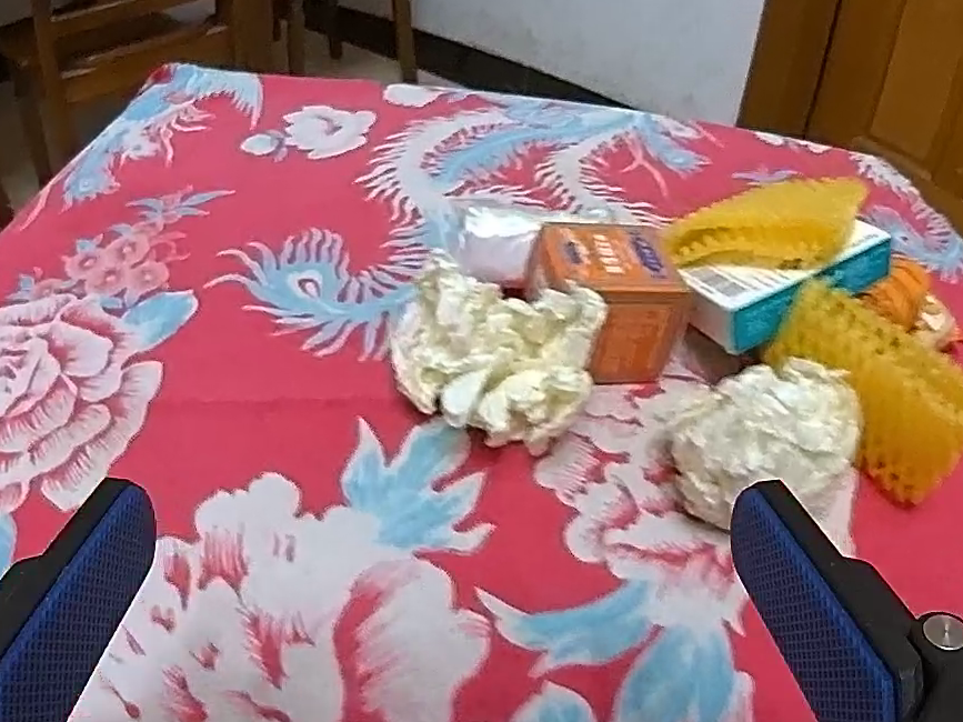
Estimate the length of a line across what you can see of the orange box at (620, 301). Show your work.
Physical size: about 6.5 cm
Edge pixels: (563, 223), (666, 363)
Size in pixels = sqrt((666 - 563)^2 + (363 - 223)^2) = 174 px
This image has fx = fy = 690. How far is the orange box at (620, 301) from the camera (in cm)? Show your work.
Distance = focal length * physical size / size in pixels = 690 * 6.5 / 174 = 25.8 cm
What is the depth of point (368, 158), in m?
0.387
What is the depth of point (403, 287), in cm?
29.5
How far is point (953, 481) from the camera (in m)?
0.214
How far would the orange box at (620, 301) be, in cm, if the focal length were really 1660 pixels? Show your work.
Distance = focal length * physical size / size in pixels = 1660 * 6.5 / 174 = 62.0 cm
